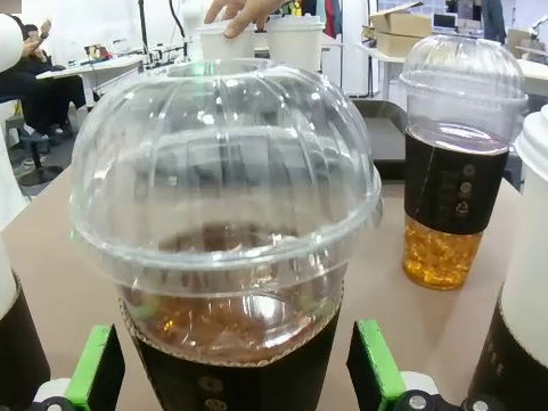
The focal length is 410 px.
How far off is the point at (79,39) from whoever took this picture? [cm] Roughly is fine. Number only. 195
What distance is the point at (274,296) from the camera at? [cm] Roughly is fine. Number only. 9
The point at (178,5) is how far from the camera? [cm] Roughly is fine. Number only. 209
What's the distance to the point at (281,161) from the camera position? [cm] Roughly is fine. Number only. 9
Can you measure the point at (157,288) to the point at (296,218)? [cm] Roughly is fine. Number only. 3
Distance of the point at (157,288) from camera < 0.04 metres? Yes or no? no
